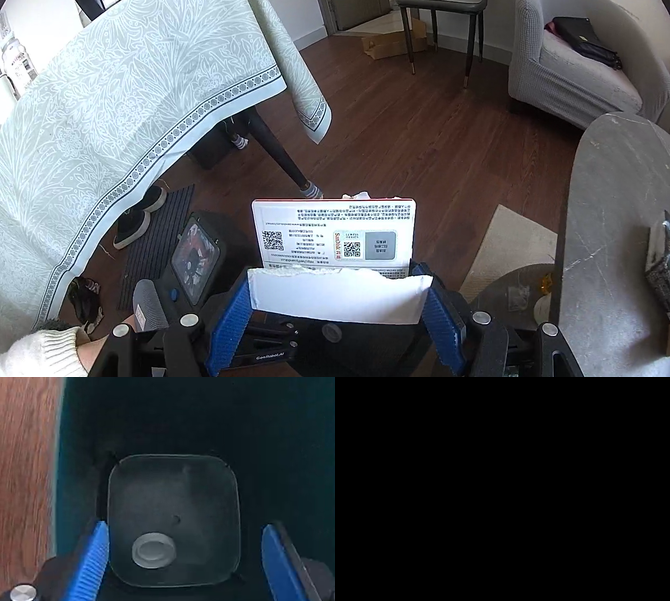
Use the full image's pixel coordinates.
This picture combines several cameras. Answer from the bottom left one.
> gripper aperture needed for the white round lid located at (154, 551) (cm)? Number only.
5.7
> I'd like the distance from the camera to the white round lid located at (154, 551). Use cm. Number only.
43.6
